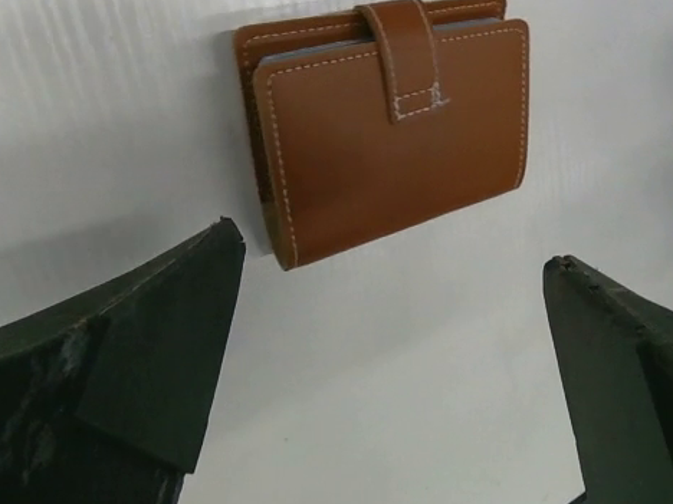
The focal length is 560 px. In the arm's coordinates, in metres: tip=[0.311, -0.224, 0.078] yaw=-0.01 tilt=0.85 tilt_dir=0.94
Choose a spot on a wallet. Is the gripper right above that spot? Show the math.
Wallet: pixel (388, 105)
Where the gripper would land: (322, 232)
Offset right in the picture ≈ 0.022 m
Offset up in the picture ≈ 0.040 m
Picture right, in the arm's axes = (cos(yaw), sin(yaw)) = (cos(-0.01), sin(-0.01)) = (1.000, -0.010)
Picture up, in the arm's axes = (-sin(yaw), cos(yaw)) = (0.010, 1.000)
Move = offset right × picture right + offset up × picture up = 0.022 × (1.000, -0.010) + 0.040 × (0.010, 1.000) = (0.022, 0.040) m
Goal = tip + move = (0.311, -0.224) + (0.022, 0.040) = (0.333, -0.184) m
Distance to move = √(0.022² + 0.040²) = 0.046 m
Lined up (within 0.02 m)? 0.046 ≥ 0.02, so no
